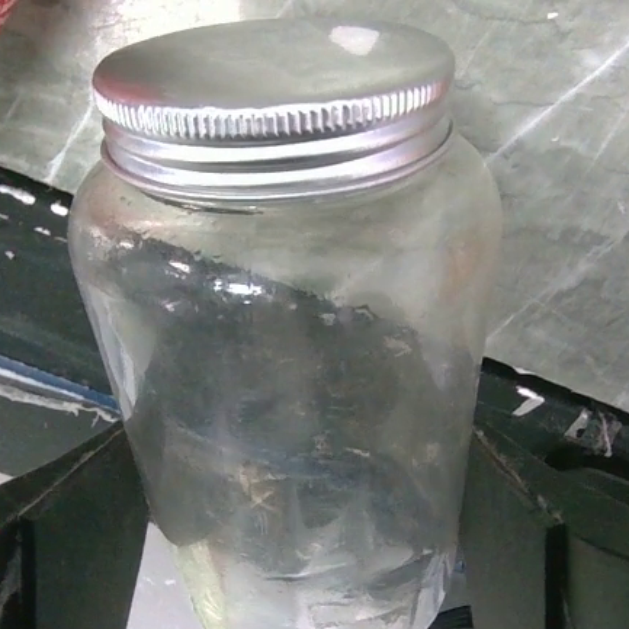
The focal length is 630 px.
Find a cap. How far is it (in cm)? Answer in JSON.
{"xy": [268, 108], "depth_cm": 8.0}
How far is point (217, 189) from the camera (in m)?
0.084
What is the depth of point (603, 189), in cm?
13.5
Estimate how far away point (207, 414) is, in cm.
10.0
